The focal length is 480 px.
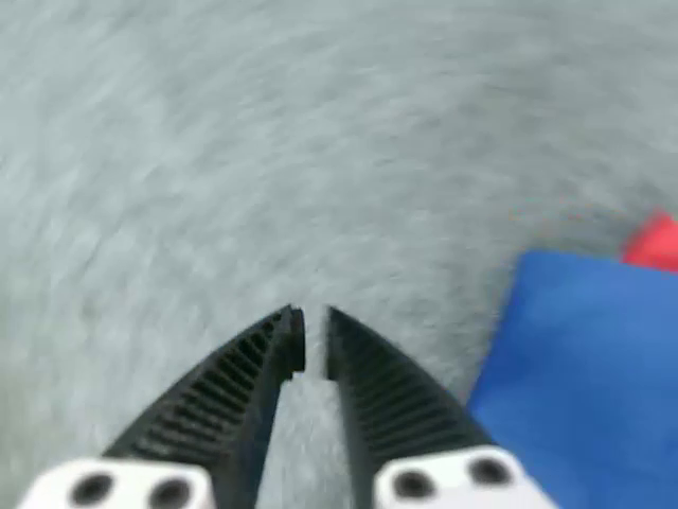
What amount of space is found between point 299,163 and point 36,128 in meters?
0.17

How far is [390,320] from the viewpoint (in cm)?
29.3

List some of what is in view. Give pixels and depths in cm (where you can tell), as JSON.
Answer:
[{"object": "grey felt table", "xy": [213, 159], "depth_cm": 30.0}, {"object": "folded blue shirt", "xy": [583, 393]}]

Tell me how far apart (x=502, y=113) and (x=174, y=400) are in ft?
0.85

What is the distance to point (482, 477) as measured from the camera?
7.7 cm

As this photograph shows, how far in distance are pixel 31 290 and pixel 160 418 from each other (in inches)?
10.82

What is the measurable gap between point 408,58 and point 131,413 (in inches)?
10.97

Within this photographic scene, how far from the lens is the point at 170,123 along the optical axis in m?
0.30

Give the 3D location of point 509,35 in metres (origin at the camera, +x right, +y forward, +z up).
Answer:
(0.104, 0.286, 0.126)

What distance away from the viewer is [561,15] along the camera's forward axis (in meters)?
0.28

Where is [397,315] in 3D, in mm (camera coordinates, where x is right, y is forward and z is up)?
(40, 293, -41)

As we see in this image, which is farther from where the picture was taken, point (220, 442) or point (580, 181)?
point (580, 181)

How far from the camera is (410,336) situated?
0.959 ft

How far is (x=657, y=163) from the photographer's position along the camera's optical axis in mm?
281

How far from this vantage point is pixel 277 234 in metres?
0.30

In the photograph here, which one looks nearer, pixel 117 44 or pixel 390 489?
pixel 390 489

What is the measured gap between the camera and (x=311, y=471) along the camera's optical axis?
0.30 metres
